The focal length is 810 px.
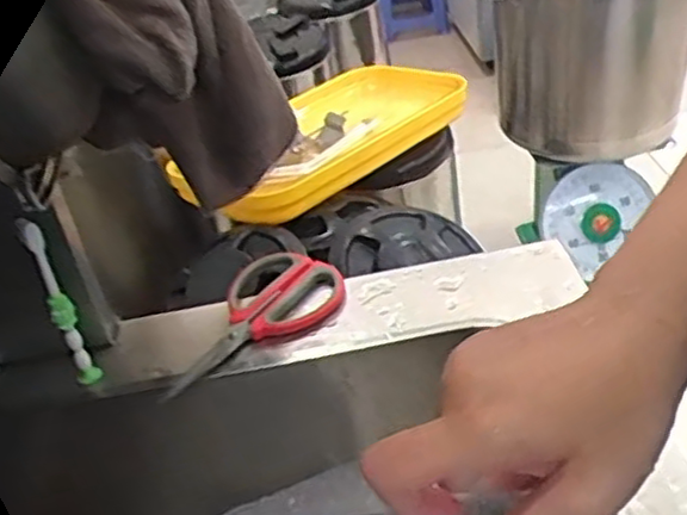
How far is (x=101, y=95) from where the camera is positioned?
0.515 metres

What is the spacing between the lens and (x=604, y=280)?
32.6cm

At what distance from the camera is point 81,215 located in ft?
4.250

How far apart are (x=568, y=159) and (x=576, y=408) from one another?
1.460m

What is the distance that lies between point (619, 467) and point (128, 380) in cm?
46.9

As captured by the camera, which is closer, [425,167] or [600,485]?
[600,485]

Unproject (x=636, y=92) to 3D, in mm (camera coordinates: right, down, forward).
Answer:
(561, -317, 1525)

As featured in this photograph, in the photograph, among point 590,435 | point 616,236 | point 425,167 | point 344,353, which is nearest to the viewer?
point 590,435

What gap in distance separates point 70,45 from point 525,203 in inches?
86.56

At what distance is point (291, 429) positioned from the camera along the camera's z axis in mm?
704

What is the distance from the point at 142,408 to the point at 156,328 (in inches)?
3.04

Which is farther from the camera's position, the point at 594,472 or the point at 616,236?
the point at 616,236

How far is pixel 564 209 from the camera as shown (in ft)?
5.819

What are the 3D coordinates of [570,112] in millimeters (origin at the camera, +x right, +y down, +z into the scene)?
(443, -283, 1559)

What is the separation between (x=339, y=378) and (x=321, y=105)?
2.345ft

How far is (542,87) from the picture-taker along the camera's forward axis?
154.8cm

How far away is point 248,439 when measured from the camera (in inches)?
27.67

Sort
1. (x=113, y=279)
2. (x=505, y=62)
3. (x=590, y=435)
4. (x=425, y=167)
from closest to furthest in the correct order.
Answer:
(x=590, y=435), (x=425, y=167), (x=113, y=279), (x=505, y=62)

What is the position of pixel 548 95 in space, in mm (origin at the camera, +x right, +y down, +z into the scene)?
(397, -314, 1554)

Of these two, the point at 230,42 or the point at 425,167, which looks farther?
the point at 425,167

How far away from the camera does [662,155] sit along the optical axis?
1.676 m

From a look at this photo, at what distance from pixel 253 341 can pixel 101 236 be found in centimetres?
76.6

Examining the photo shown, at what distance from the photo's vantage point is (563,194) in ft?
5.759
